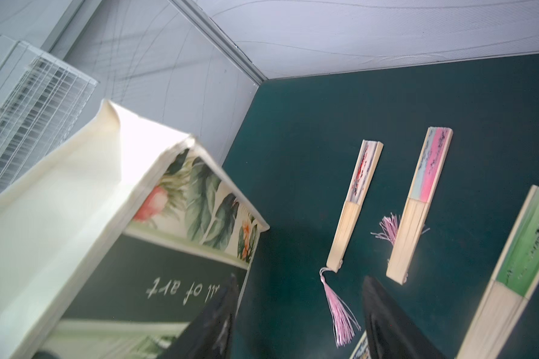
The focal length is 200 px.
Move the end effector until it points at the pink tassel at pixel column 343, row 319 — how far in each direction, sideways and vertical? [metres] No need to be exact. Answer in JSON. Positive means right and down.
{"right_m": 0.07, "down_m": 0.21}

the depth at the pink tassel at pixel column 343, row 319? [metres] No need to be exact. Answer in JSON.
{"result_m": 0.29}

